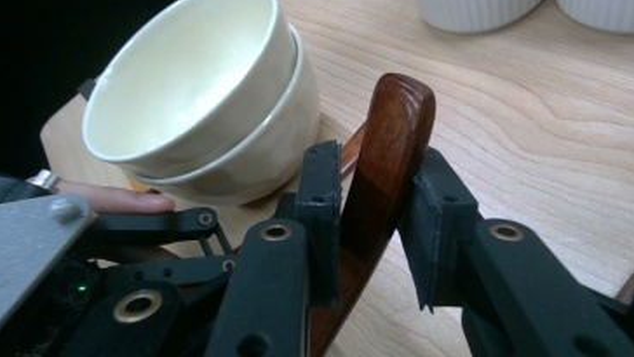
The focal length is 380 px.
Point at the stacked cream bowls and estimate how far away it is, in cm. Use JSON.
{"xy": [201, 91], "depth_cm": 24.6}
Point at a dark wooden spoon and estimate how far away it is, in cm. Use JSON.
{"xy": [387, 155], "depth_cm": 8.6}
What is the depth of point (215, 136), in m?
0.162
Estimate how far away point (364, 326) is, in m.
0.166
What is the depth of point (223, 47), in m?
0.240
